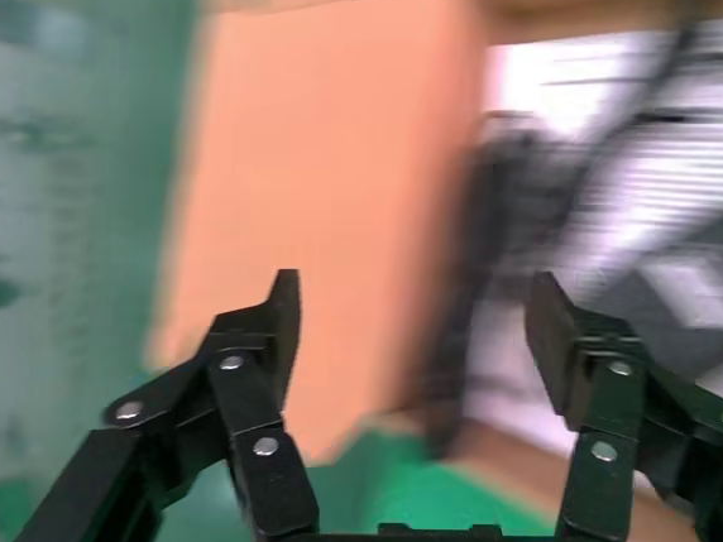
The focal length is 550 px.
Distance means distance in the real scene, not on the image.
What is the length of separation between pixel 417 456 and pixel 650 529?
0.133 m

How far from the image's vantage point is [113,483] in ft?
0.286

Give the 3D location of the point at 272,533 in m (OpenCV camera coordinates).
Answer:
(-0.012, 0.036, 0.076)

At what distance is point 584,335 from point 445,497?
0.212 metres

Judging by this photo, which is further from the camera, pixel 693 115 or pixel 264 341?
pixel 693 115

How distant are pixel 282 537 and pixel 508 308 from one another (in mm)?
220

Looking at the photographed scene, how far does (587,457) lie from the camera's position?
0.089 m

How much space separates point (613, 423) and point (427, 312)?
21.5 cm

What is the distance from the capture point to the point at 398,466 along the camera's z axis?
334mm

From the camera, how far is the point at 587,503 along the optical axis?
80 millimetres

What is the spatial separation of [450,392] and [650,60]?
0.188m

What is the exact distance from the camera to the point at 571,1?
0.831 feet

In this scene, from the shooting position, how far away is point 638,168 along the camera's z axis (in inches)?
9.10

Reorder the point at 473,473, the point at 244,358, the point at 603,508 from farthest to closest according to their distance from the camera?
the point at 473,473, the point at 244,358, the point at 603,508

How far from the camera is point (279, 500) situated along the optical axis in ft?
0.268

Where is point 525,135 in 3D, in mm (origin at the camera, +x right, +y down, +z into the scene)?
(82, -68, 271)

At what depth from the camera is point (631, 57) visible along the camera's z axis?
0.234 meters

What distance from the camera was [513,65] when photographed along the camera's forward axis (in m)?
0.276

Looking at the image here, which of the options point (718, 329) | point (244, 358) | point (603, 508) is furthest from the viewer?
point (718, 329)

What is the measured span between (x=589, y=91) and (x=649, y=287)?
0.093 meters

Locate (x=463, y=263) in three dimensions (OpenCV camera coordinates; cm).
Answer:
(5.5, -0.4, 29.7)

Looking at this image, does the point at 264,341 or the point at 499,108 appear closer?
the point at 264,341

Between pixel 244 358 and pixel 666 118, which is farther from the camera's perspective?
pixel 666 118
